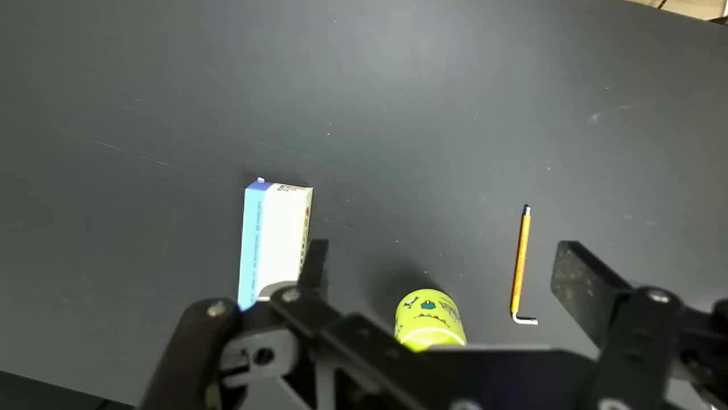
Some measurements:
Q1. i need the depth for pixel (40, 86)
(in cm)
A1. The distance from the camera to pixel (40, 86) is 51.4 centimetres.

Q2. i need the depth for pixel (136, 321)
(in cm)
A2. The distance from the camera to pixel (136, 321) is 60.2 centimetres.

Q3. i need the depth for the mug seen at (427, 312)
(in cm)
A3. The distance from the camera to the mug seen at (427, 312) is 48.6 centimetres.

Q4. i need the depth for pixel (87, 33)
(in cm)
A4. The distance from the camera to pixel (87, 33) is 49.1 centimetres.

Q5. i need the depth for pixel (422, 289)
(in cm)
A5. The distance from the camera to pixel (422, 289) is 54.8 centimetres.

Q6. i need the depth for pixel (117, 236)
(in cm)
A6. The distance from the camera to pixel (117, 236) is 56.5 centimetres.

